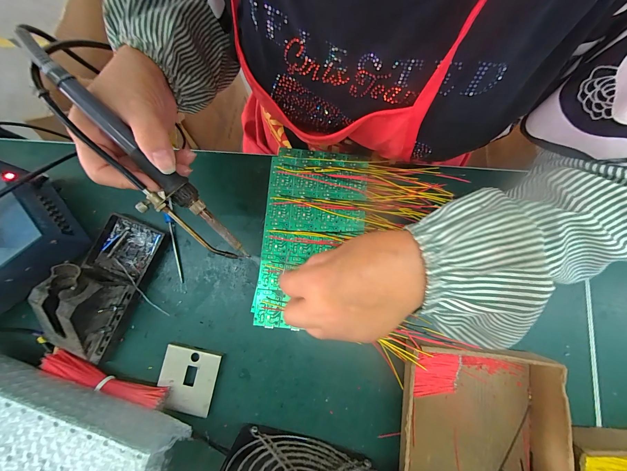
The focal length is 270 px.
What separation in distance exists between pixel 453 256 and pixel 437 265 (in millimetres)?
11

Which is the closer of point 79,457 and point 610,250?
point 610,250

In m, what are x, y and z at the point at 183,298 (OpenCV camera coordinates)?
(-0.156, 0.076, 0.320)

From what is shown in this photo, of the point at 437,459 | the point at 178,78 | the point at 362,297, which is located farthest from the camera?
the point at 437,459

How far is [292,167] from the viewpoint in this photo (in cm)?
28.4

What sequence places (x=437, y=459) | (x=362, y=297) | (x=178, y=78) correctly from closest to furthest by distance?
(x=362, y=297) → (x=178, y=78) → (x=437, y=459)

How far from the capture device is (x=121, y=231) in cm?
32.9

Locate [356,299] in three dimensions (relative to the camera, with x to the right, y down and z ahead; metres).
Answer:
(0.028, 0.042, 0.174)

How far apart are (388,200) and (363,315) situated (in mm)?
145

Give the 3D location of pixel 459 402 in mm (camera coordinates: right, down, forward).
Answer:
(162, 185, 294)

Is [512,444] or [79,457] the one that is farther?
[512,444]

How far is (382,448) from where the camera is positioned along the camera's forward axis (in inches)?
11.34

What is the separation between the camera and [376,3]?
0.516 ft

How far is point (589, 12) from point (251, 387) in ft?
1.29

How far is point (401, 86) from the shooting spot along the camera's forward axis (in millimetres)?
201

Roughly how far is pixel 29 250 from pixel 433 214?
15.06 inches

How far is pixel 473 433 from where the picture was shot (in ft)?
0.95

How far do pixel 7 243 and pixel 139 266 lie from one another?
0.12 m

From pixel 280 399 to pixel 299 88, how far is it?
1.053 ft

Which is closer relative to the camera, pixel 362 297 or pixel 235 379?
pixel 362 297

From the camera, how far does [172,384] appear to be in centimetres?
29.5

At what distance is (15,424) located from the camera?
9.23 inches

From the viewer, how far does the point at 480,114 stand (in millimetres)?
199
